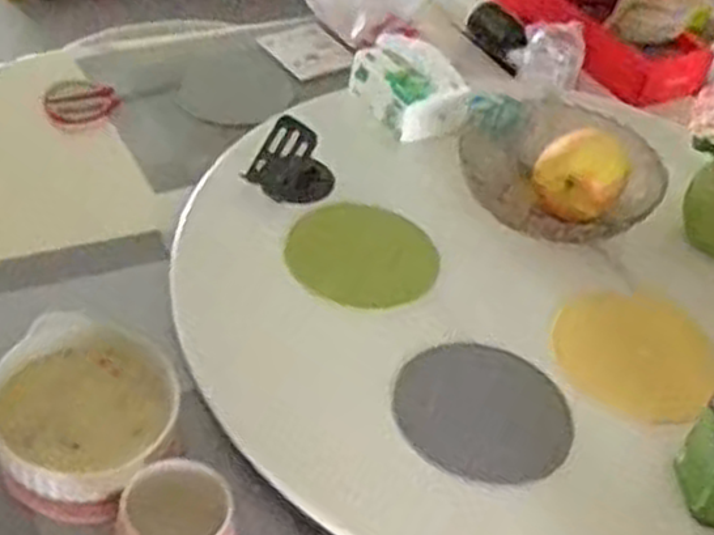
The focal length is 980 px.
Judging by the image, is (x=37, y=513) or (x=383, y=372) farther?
(x=383, y=372)

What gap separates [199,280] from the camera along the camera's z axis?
0.951m

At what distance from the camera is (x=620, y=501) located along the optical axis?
0.858m

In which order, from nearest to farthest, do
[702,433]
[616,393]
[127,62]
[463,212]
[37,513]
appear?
[37,513], [702,433], [616,393], [463,212], [127,62]

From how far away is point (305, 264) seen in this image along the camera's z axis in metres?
1.002

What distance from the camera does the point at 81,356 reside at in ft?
2.776

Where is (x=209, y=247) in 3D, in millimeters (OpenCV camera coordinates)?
(-150, -20, 993)

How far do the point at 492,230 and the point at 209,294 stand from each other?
31.1 cm

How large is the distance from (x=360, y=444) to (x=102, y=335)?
24.7cm

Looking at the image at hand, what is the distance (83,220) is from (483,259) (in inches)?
19.86

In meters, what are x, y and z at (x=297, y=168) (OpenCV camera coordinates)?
(-0.066, -0.108, 1.074)

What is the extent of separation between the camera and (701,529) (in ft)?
2.785

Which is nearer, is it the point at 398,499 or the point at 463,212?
the point at 398,499

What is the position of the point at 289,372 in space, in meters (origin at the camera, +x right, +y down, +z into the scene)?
(-0.062, 0.095, 0.893)

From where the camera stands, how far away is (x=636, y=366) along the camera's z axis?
3.179 feet

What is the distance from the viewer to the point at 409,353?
36.52 inches

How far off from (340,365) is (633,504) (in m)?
0.273

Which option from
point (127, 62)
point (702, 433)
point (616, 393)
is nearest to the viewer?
point (702, 433)

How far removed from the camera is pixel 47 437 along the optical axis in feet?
2.611

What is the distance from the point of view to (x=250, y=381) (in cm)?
87.7

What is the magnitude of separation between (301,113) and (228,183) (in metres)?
0.174

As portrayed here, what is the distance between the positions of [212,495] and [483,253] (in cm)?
44.3

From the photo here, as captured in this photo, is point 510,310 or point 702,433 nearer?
point 702,433
